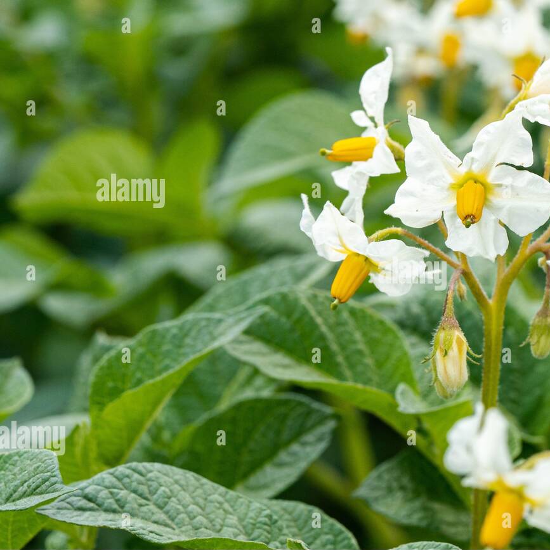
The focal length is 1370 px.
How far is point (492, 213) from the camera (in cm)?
23.6
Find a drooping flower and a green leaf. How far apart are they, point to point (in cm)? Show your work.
Drooping flower: pixel (475, 187), depth ≈ 23.3 cm
Green leaf: pixel (191, 512), depth ≈ 24.4 cm
Difference across the image ≈ 7.6 cm
Depth difference = 24.4 − 23.3 = 1.1 cm
Total distance = √(difference across the image² + depth difference²) = √(7.6² + 1.1²) = 7.7 cm
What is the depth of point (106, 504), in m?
0.24
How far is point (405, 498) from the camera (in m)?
0.29
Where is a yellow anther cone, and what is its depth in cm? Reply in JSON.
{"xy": [502, 520], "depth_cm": 21.2}
